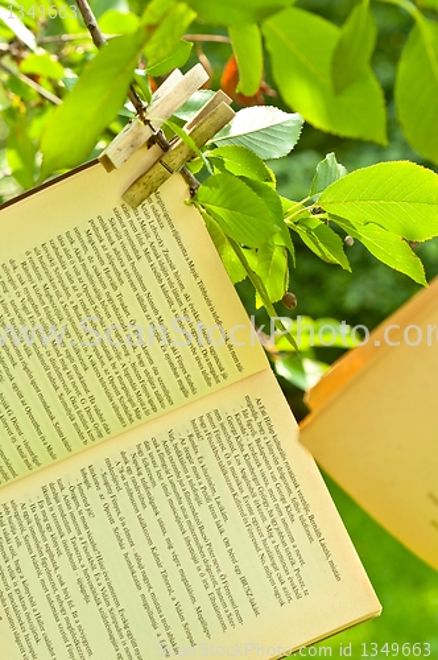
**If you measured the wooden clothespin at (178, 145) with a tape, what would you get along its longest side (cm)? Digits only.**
7.3

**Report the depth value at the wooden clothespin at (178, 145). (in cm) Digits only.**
52.4

